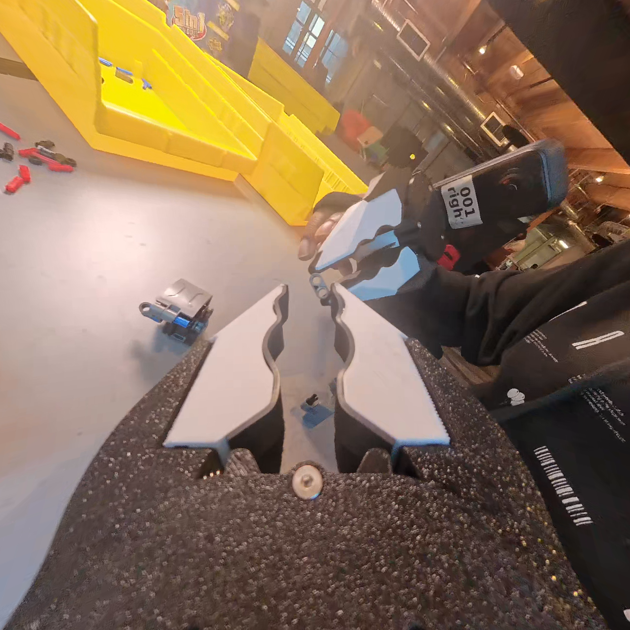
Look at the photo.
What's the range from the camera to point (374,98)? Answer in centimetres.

457.5 centimetres

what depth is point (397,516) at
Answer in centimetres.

4.7 centimetres

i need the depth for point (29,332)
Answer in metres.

0.139 metres

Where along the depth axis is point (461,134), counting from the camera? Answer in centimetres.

494.9 centimetres

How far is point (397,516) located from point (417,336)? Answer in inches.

15.7 inches

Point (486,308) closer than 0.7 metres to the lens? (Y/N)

Y

